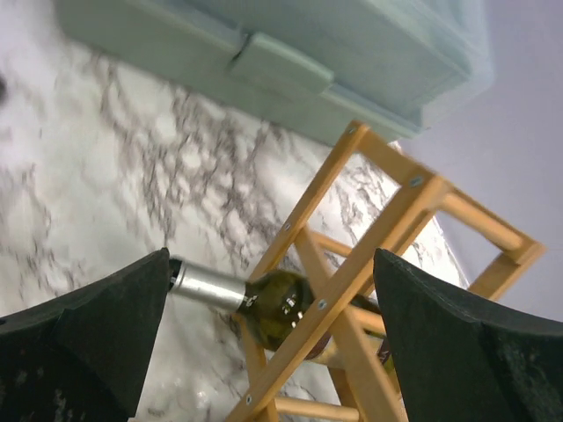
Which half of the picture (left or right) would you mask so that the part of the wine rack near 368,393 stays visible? Left.
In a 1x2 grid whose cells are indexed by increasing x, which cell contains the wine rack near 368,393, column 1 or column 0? Column 1.
